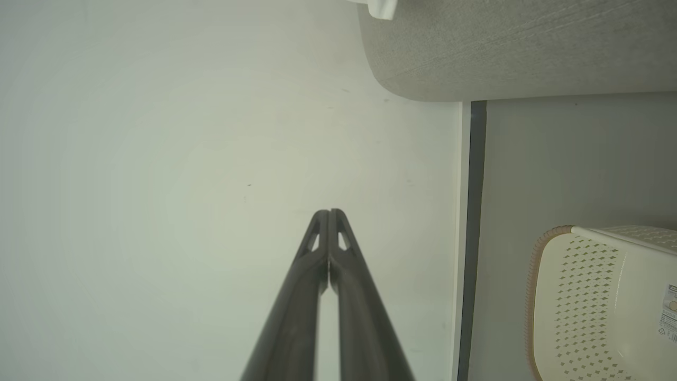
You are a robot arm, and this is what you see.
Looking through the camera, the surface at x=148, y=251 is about fifty-seven centimetres away.
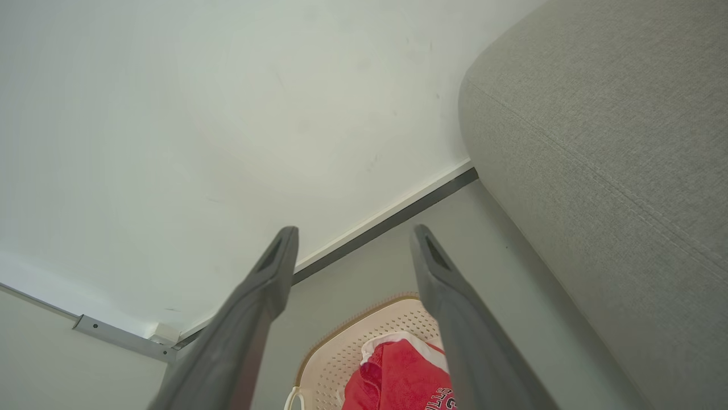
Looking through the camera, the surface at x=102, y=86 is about fifty-two centimetres away.
